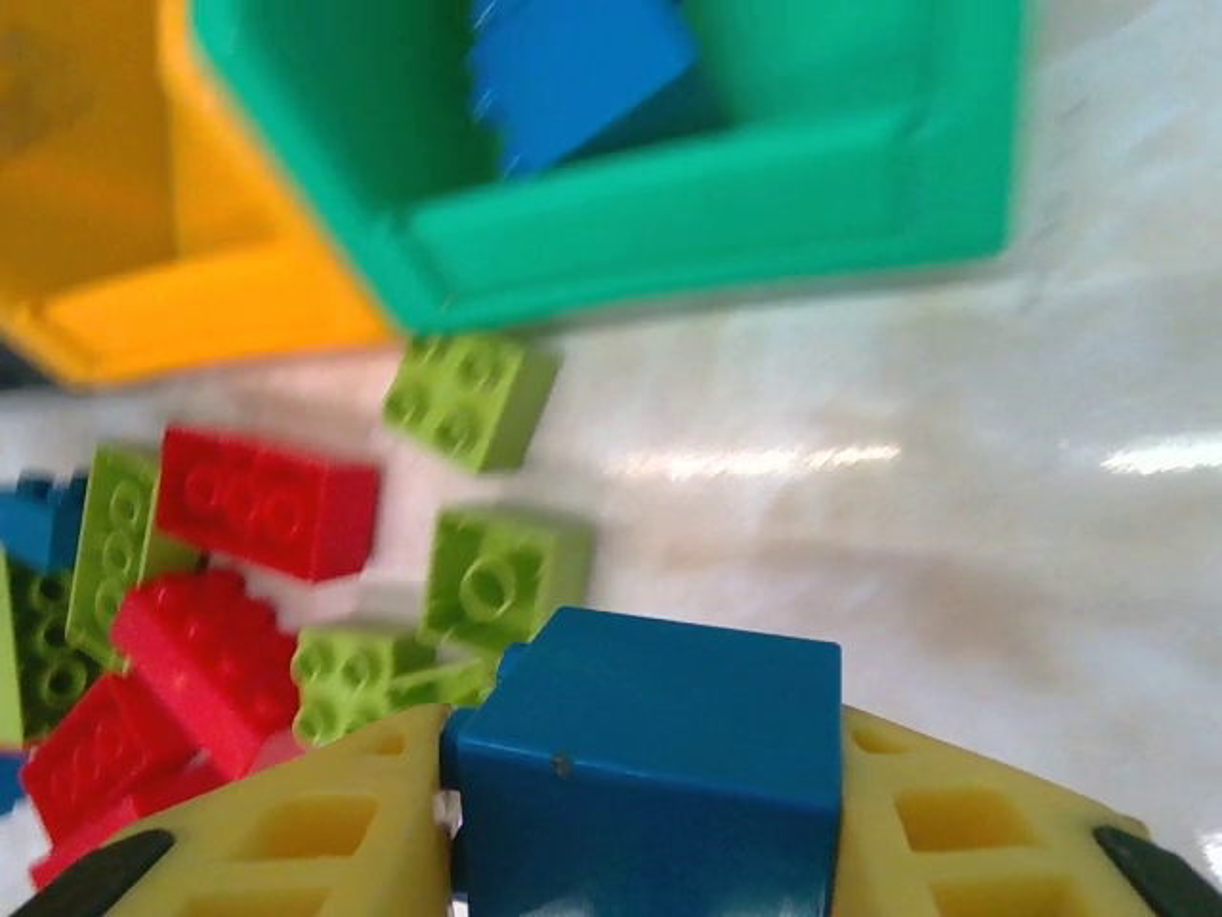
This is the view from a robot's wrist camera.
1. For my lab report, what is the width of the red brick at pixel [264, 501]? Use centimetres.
3.3
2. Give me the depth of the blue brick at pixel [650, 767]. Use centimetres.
6.7
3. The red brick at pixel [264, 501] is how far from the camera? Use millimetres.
202
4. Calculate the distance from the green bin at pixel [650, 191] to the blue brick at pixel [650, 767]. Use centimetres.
9.7
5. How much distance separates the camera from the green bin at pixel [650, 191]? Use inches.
5.1
